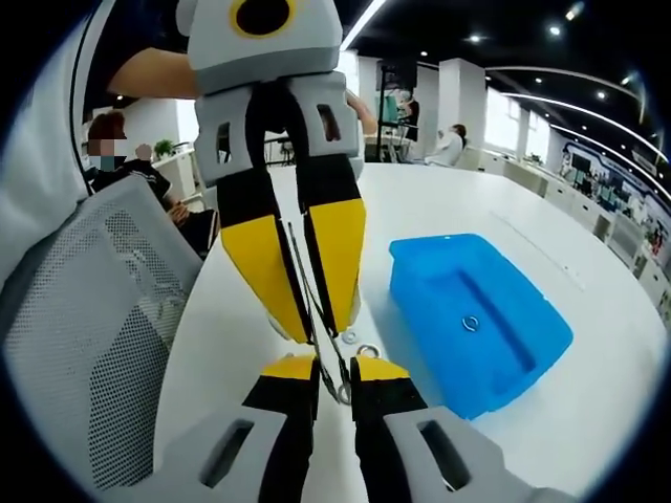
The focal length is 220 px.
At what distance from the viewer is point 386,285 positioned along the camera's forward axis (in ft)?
0.76

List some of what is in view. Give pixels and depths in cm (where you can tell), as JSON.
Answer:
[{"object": "blue rectangular plastic container", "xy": [414, 303], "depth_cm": 17.2}, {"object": "plain white tabletop", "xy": [226, 347], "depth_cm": 16.3}, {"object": "slim metal tweezers", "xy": [311, 299]}]

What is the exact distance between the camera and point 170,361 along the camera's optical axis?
141mm

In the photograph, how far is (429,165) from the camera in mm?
1941

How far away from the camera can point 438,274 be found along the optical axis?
0.772 feet

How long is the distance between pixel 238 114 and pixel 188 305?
0.670ft

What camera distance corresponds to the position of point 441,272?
0.24 m

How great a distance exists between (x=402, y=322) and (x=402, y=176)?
0.54m

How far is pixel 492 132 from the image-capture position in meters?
3.30

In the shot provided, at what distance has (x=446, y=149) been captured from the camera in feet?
6.00

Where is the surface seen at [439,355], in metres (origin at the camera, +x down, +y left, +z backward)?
(0.071, -0.073, -0.135)

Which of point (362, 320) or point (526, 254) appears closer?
point (362, 320)

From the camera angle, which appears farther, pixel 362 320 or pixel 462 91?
pixel 462 91

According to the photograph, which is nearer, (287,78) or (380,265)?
(287,78)

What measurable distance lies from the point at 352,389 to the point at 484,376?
0.442 ft

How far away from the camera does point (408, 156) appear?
7.477 ft

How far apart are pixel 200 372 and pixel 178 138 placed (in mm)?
5093

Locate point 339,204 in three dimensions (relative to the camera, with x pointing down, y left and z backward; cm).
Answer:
(-1.8, -0.1, -7.8)
